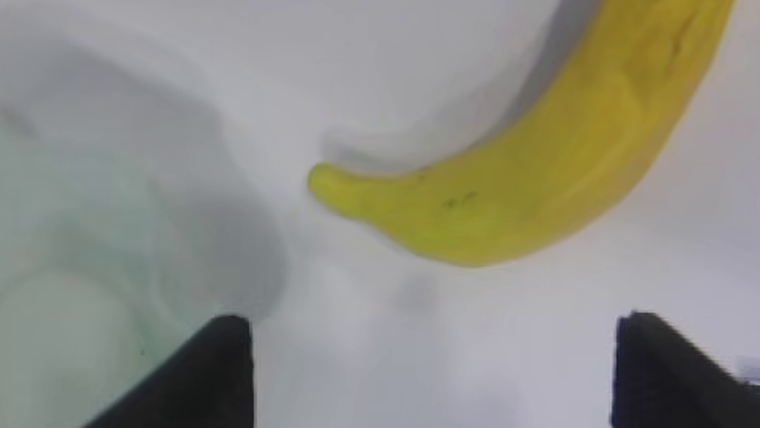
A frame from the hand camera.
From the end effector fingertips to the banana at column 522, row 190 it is 0.102 meters.
